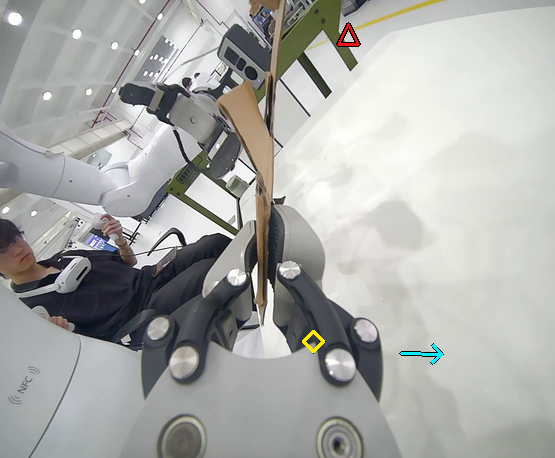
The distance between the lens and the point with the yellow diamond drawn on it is 7 cm.
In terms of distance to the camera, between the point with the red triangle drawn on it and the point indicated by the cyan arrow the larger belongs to the point with the red triangle drawn on it.
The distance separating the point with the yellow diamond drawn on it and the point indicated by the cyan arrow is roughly 17 cm.
